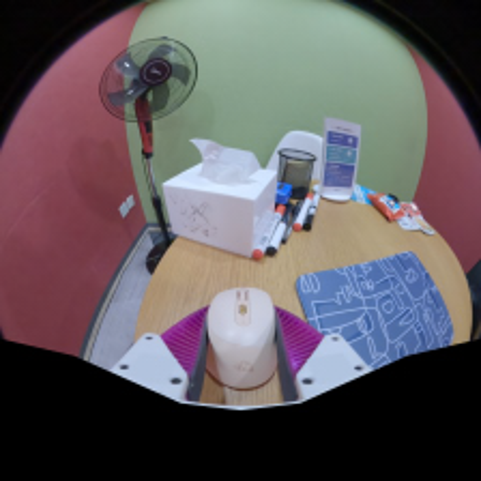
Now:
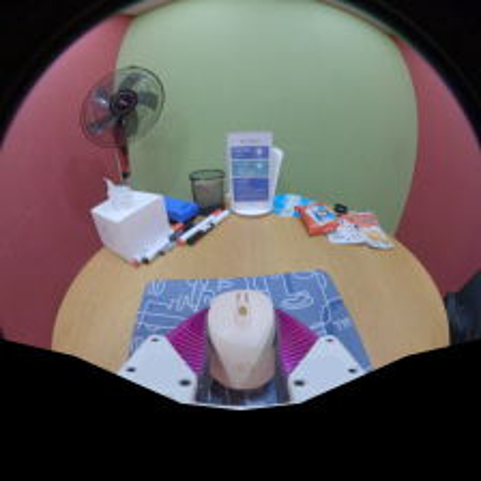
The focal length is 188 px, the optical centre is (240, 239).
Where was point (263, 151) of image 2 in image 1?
[353, 140]
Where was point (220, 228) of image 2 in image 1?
[321, 213]
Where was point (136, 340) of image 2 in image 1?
hidden
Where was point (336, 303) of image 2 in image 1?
[427, 275]
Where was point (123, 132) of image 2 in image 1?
[147, 106]
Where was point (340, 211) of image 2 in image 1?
[394, 201]
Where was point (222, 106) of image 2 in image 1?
[251, 88]
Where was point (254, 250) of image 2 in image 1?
[363, 234]
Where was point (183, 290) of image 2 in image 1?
[339, 281]
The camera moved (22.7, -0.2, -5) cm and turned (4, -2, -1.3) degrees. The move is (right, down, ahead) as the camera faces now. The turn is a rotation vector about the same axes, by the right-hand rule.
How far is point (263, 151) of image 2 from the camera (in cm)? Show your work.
Same point in image 1: (353, 140)
Lens distortion: too large to triangulate
Depth by eye ~ 38.6 cm
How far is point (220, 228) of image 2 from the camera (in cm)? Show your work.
Same point in image 1: (321, 213)
Lens distortion: too large to triangulate
Depth by eye ~ 41.7 cm
